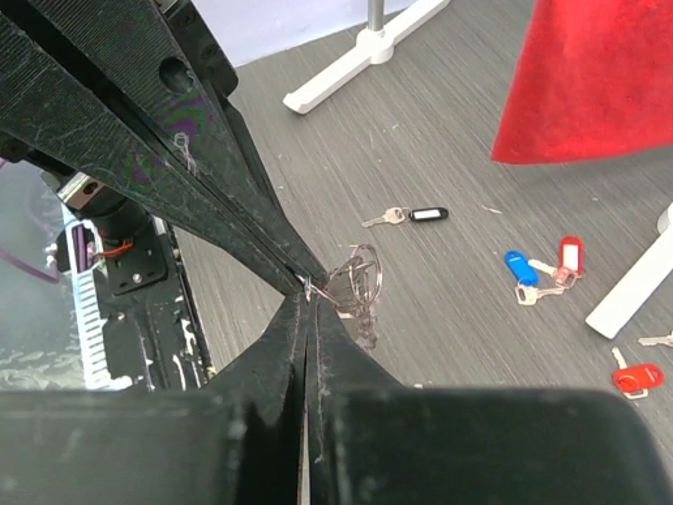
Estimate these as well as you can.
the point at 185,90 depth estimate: 132mm
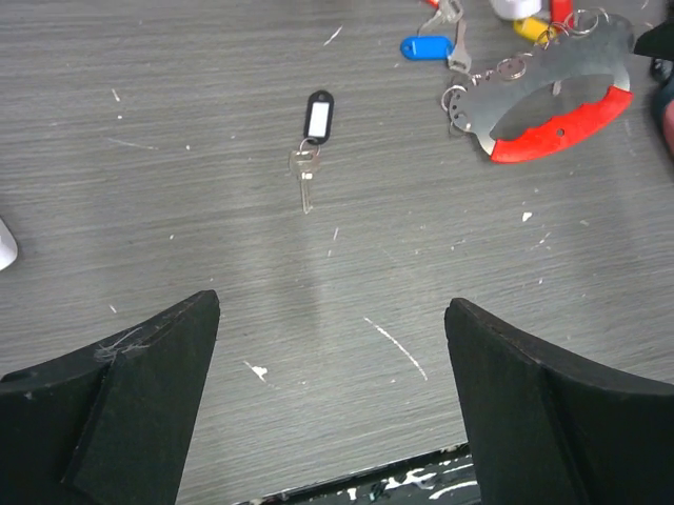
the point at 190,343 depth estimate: 121mm
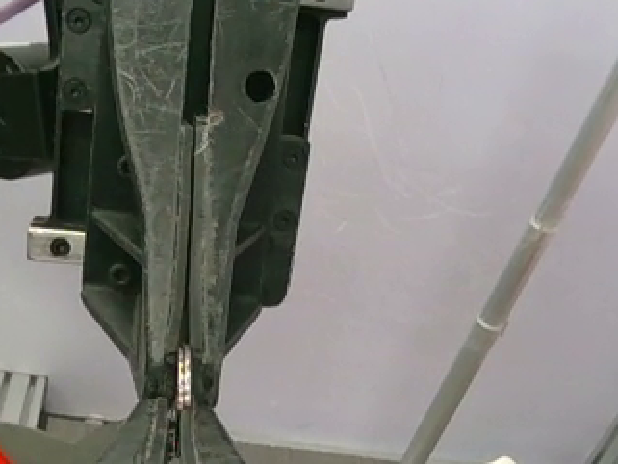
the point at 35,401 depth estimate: 805mm
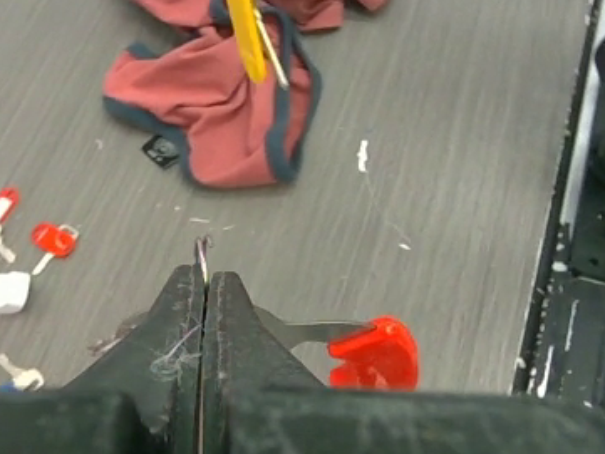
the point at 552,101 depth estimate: 582mm
